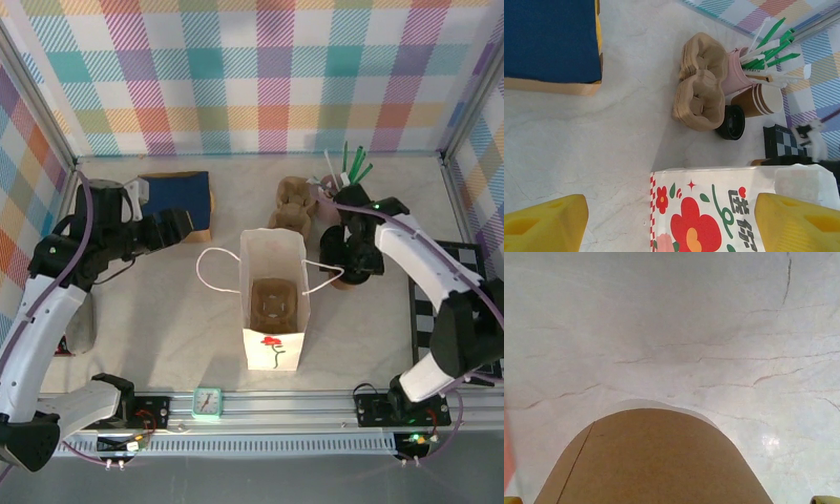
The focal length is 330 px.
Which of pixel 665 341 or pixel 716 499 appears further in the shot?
pixel 665 341

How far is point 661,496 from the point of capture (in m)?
0.064

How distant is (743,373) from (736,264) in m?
0.060

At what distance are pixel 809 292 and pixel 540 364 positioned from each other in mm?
156

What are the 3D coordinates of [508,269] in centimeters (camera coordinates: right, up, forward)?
(-9.0, 6.0, 18.1)

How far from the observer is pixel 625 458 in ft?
0.246

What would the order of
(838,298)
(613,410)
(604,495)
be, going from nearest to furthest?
(604,495), (838,298), (613,410)

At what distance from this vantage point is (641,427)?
90 millimetres

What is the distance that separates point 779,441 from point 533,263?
6.94 inches

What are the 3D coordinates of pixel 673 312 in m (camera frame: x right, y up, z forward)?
(0.001, 0.036, 0.185)

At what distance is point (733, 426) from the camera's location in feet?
0.668

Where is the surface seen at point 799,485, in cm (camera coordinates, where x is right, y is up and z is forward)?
(8.2, -7.0, 21.4)

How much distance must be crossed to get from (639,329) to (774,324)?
7.4 cm

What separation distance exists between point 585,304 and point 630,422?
0.112m

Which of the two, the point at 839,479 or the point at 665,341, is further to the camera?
the point at 839,479

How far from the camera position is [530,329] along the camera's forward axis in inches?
7.48

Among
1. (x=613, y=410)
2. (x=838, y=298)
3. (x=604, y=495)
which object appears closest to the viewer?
(x=604, y=495)

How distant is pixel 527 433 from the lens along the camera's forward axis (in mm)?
210

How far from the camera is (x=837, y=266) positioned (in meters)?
0.176

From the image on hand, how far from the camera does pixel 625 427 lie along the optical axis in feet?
0.299

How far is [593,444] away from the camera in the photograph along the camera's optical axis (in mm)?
84

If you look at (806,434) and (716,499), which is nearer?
(716,499)

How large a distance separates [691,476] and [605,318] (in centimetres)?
13.5
